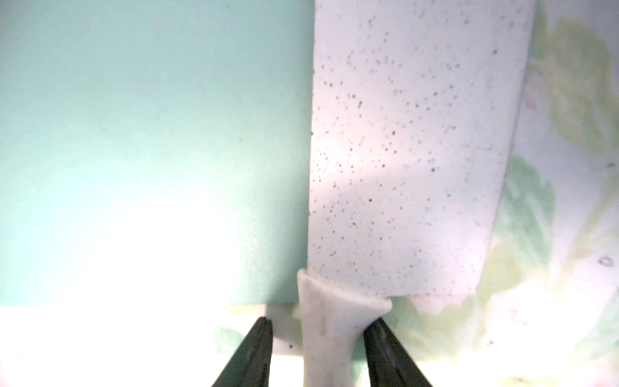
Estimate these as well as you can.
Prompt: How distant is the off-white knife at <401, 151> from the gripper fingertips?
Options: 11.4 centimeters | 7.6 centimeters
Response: 7.6 centimeters

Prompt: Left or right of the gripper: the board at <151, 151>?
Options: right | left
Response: left

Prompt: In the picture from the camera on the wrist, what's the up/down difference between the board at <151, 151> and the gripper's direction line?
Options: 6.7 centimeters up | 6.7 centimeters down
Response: 6.7 centimeters up

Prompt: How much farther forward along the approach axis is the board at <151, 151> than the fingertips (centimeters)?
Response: 1.6 centimeters

